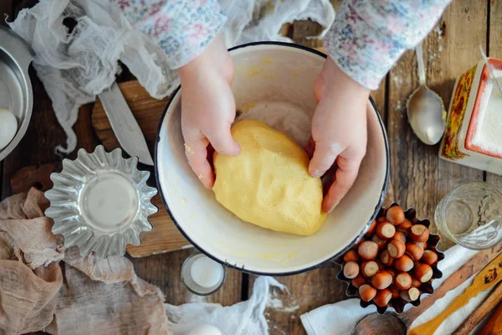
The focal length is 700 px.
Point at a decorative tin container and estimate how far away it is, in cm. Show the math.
Position in the image: (100, 202)
Edges: (96, 147), (109, 255)
Size in the image = sqrt((109 - 96)**2 + (255 - 147)**2) = 109 px
Physical size ~ 11.7 cm
Distance = focal length * physical size / size in the image = 700 * 11.7 / 109 = 75.1 cm
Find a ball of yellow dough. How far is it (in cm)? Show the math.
Position in the image: (268, 181)
Edges: (232, 127), (315, 231)
Size in the image = sqrt((315 - 232)**2 + (231 - 127)**2) = 133 px
Physical size ~ 13.3 cm
Distance = focal length * physical size / size in the image = 700 * 13.3 / 133 = 70.0 cm
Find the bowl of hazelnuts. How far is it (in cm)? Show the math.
Position in the image: (392, 261)
Edges: (361, 305), (425, 219)
Size in the image = sqrt((425 - 361)**2 + (305 - 219)**2) = 107 px
Physical size ~ 11.2 cm
Distance = focal length * physical size / size in the image = 700 * 11.2 / 107 = 73.3 cm
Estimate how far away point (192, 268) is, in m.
0.791
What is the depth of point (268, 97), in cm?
77.4
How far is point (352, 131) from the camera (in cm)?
62.0
